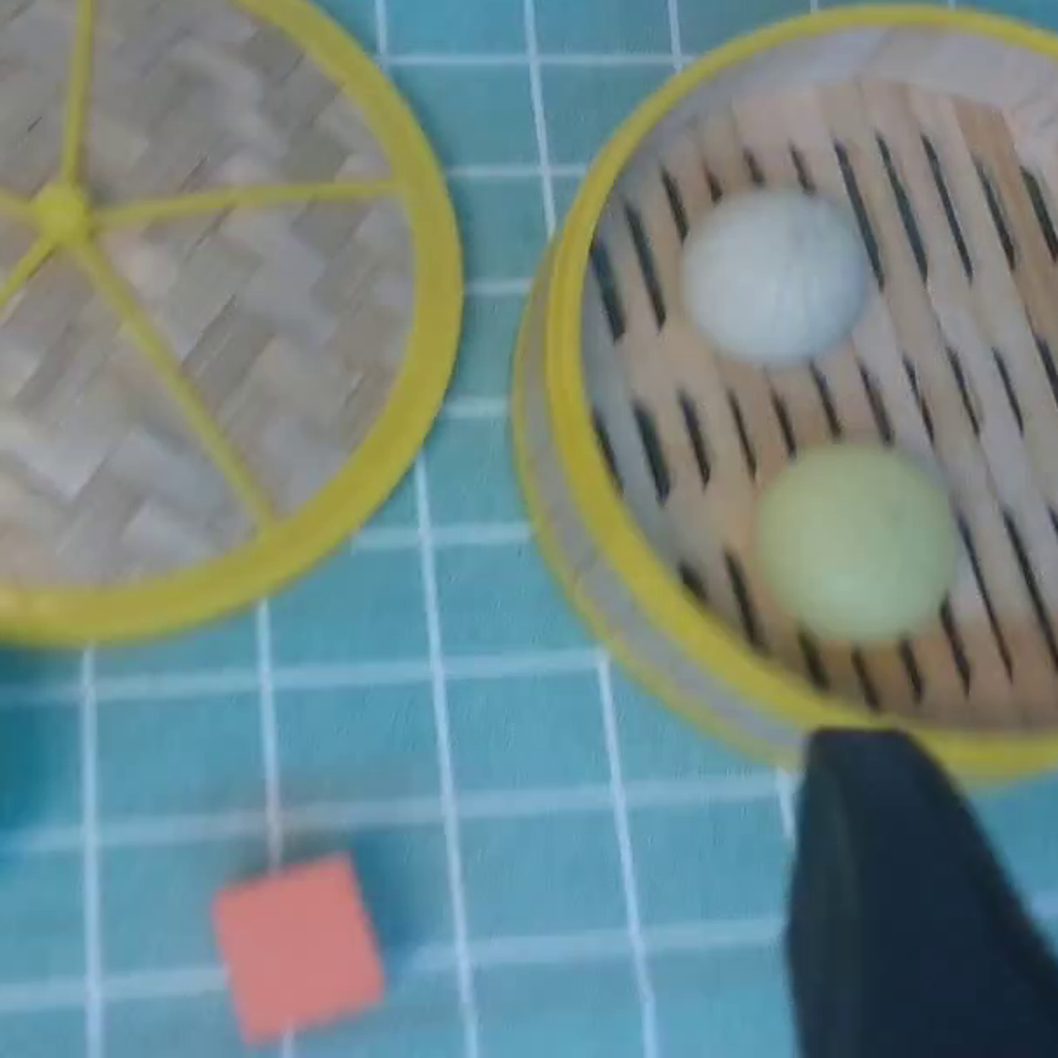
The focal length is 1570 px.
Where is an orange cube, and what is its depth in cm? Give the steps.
Position in the image: (298, 947)
Opposite edges: (229, 969), (371, 926)
Size in the image = √((371 − 229)² + (969 − 926)²) = 148 px
Physical size ≈ 3.6 cm
Distance = focal length × physical size / size in the image = 1570 × 3.6 / 148 = 38.2 cm
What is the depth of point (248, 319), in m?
0.44
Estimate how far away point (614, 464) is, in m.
0.44
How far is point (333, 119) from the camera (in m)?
0.47
